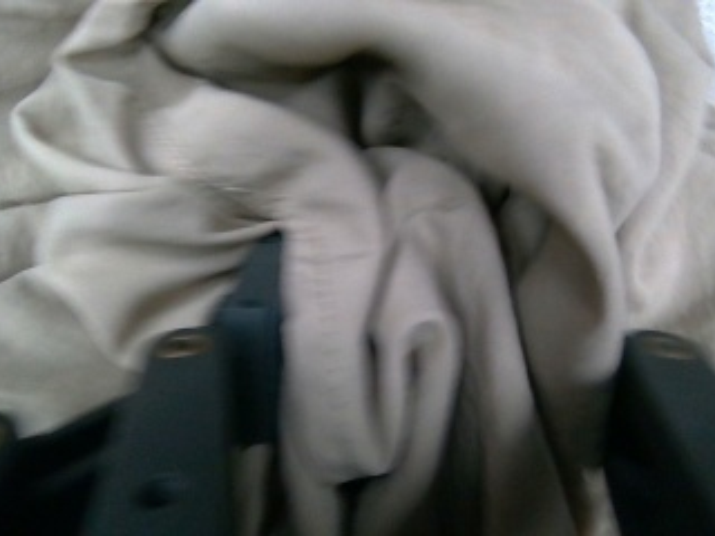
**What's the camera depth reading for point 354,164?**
Roughly 3.9 in

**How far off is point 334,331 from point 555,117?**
Roughly 2.1 in

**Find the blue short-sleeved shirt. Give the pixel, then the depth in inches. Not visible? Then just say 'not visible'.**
not visible

